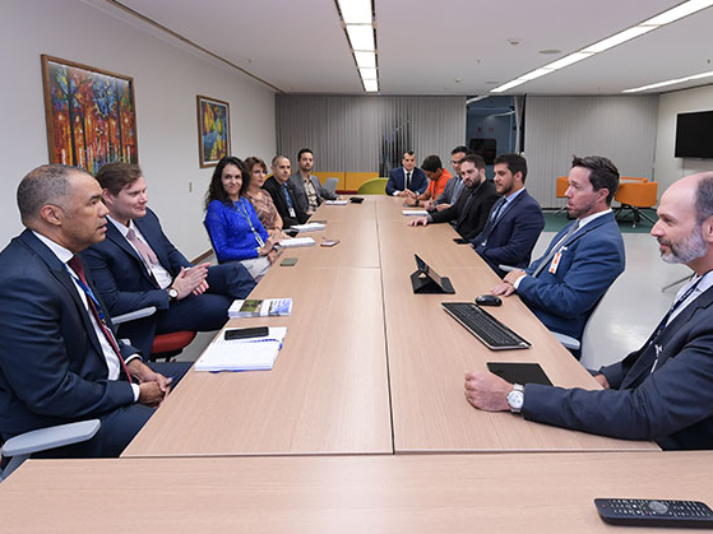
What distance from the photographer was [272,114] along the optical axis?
13.6 meters

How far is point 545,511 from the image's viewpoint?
1165mm

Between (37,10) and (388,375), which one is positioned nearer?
(388,375)

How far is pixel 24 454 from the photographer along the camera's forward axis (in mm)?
1701

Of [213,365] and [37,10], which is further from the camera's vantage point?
[37,10]

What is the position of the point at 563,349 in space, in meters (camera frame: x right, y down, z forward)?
(0.79, 0.32, 2.16)

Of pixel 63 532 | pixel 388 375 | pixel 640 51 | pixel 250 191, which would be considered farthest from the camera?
pixel 640 51

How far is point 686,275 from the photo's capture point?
21.7 feet

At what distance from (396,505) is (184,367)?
5.78 feet

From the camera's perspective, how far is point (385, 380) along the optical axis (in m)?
1.90

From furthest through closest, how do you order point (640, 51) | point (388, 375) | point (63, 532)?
point (640, 51)
point (388, 375)
point (63, 532)

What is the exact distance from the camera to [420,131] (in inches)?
549

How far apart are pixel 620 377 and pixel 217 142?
25.7 ft

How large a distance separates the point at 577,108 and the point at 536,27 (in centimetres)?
882

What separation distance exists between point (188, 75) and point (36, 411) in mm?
6524

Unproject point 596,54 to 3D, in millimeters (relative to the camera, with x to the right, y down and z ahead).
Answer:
(3202, -2844, 7518)

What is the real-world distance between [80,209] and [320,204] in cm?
584

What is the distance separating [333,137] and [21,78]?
33.9 ft

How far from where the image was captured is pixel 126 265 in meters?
3.06

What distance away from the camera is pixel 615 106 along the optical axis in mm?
13579

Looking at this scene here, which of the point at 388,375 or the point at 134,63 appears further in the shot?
the point at 134,63

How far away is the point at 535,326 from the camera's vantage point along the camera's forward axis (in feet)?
8.02

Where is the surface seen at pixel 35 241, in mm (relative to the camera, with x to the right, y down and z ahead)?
(-1065, -85, 1967)
